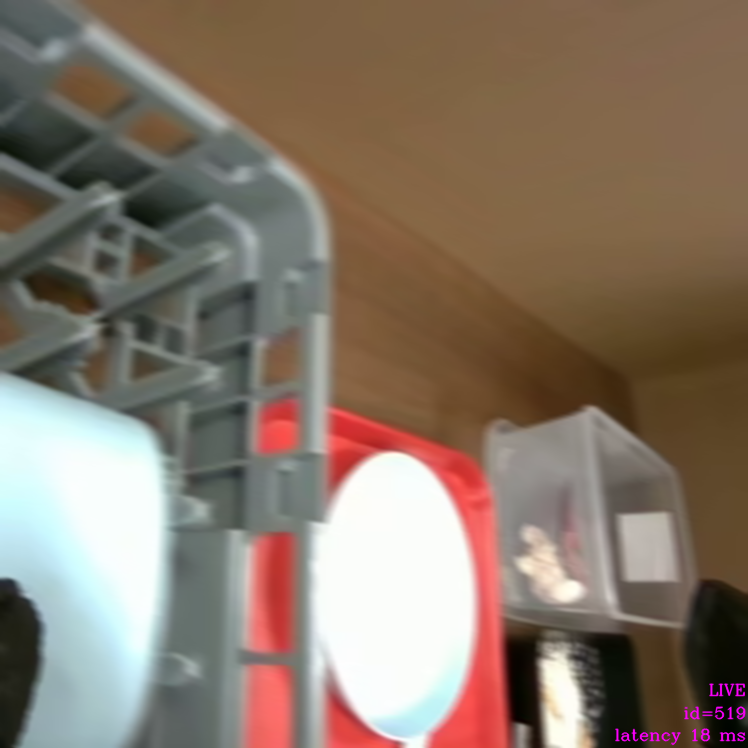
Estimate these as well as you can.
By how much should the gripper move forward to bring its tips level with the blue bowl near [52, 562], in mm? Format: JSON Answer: {"answer_mm": 52}
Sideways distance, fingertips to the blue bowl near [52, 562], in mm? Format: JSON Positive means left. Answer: {"left_mm": 72}
